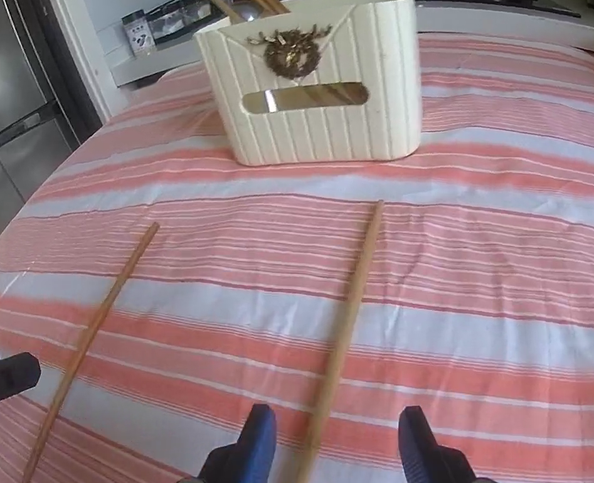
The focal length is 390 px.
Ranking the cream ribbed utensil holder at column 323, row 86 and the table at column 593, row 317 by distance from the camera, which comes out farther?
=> the cream ribbed utensil holder
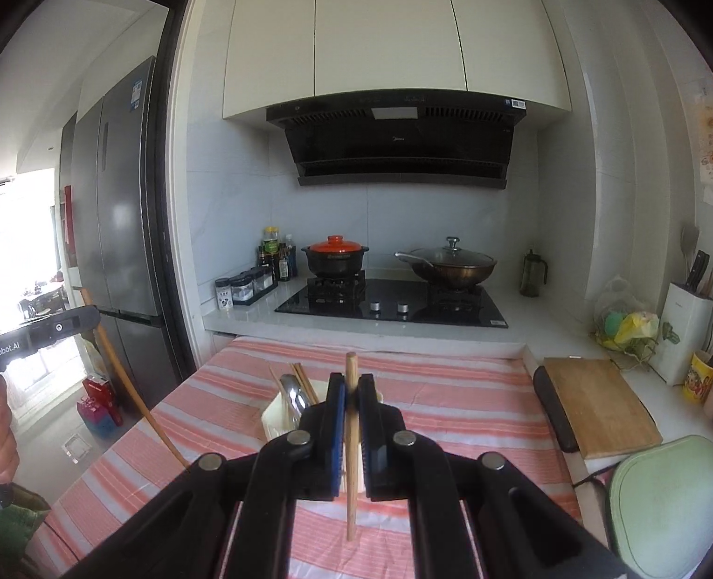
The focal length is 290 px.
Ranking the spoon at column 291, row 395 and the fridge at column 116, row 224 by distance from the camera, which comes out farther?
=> the fridge
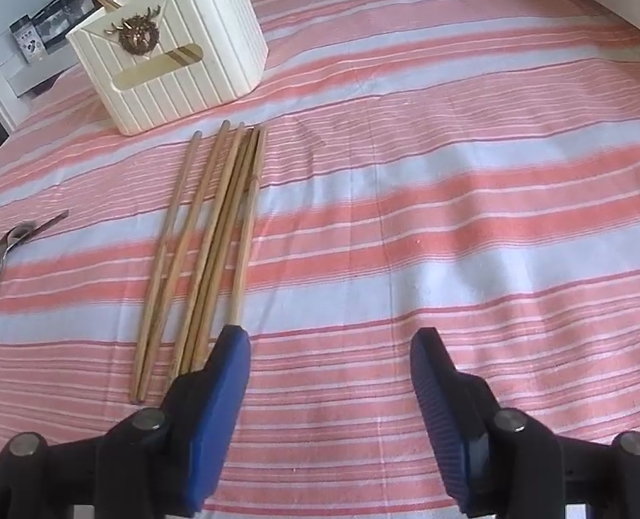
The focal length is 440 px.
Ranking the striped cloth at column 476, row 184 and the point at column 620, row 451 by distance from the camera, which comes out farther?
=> the striped cloth at column 476, row 184
